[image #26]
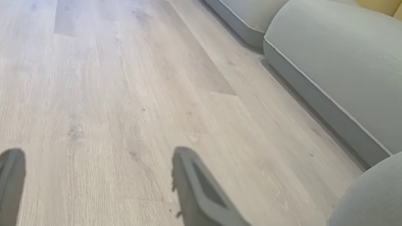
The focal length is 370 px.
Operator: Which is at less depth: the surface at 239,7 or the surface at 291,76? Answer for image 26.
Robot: The surface at 291,76
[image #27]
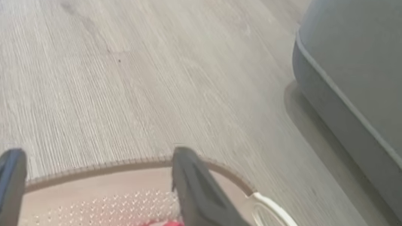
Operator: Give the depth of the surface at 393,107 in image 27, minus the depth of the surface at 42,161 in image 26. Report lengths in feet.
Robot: -0.9ft
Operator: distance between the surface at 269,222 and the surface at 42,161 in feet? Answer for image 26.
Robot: About 1.9ft
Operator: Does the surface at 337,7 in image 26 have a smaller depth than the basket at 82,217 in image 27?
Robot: No
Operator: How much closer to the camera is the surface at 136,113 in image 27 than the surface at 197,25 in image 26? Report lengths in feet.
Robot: 5.2ft
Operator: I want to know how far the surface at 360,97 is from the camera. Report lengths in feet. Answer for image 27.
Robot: About 2.0ft
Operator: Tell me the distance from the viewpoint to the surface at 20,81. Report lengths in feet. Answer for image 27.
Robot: About 2.0ft
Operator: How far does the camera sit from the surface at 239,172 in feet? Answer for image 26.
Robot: About 3.6ft
